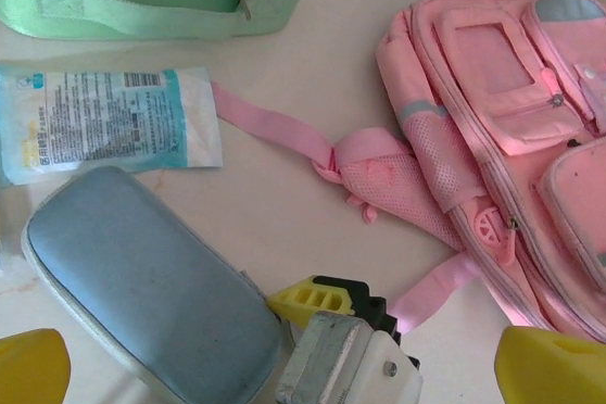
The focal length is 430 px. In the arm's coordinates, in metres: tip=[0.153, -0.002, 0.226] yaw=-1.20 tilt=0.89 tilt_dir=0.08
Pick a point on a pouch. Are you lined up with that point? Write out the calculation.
Pouch: pixel (150, 285)
Going straight down, the gripper lands at: (183, 355)
Offset right in the picture ≈ -0.022 m
Offset up in the picture ≈ 0.040 m
Picture right, in the arm's axes = (cos(yaw), sin(yaw)) = (cos(-1.20), sin(-1.20)) = (0.362, -0.932)
Picture up, in the arm's axes = (-sin(yaw), cos(yaw)) = (0.932, 0.362)
Move = offset right × picture right + offset up × picture up = -0.022 × (0.362, -0.932) + 0.040 × (0.932, 0.362) = (0.029, 0.035) m
Goal = tip + move = (0.153, -0.002) + (0.029, 0.035) = (0.182, 0.033) m
Length of the move = √(0.029² + 0.035²) = 0.045 m
Lined up (within 0.02 m)? 0.045 ≥ 0.02, so no
